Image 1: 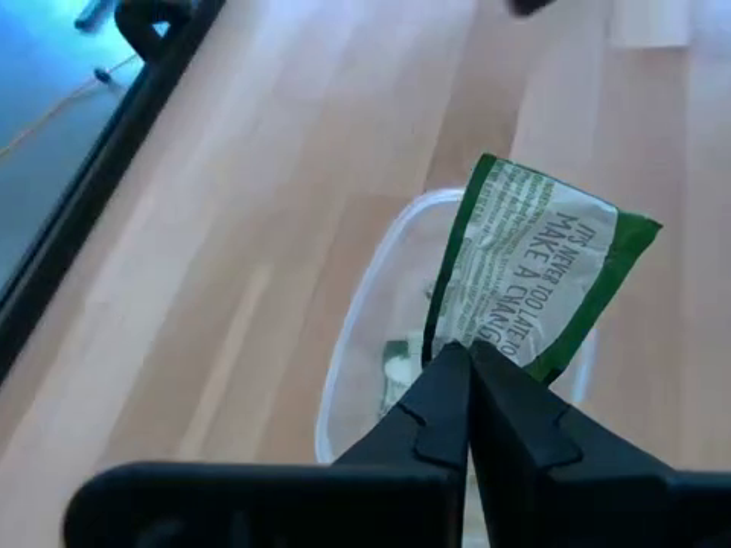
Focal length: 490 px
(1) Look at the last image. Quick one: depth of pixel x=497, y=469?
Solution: Pixel x=497, y=469 sits about 74 millimetres away.
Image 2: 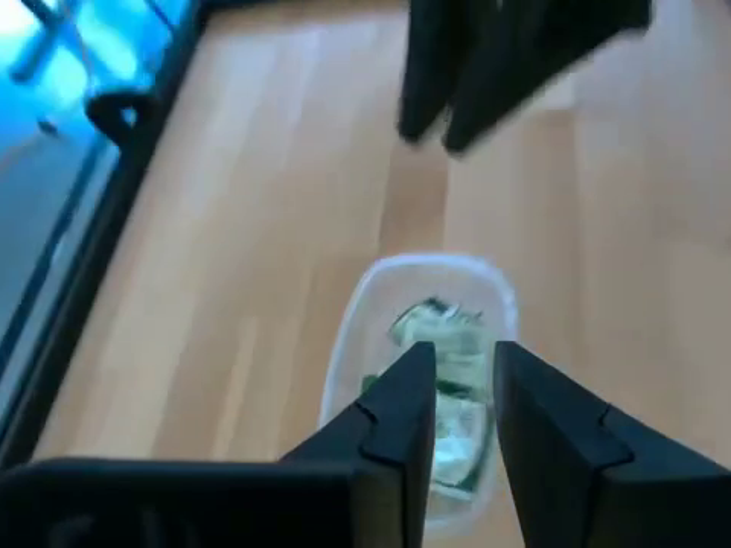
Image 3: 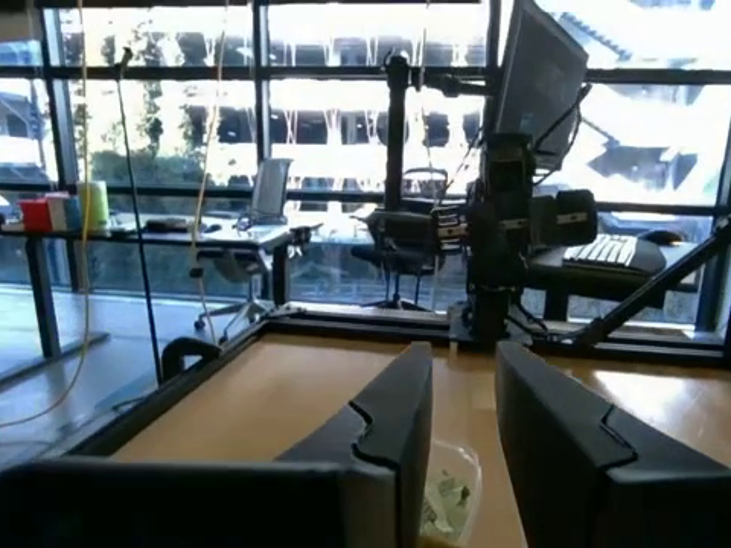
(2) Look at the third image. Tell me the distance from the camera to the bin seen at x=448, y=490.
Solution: Roughly 379 millimetres from the viewpoint.
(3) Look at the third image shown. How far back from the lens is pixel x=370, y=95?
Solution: Somewhere near 3213 millimetres.
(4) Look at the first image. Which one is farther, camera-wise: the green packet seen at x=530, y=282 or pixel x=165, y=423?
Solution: It's pixel x=165, y=423.
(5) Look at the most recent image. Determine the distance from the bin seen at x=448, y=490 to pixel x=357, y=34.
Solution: That's roughly 3264 millimetres.
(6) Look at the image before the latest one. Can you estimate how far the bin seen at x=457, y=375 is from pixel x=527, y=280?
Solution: I'd say 81 millimetres.
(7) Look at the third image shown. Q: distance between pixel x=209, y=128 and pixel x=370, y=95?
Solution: Looks like 1109 millimetres.
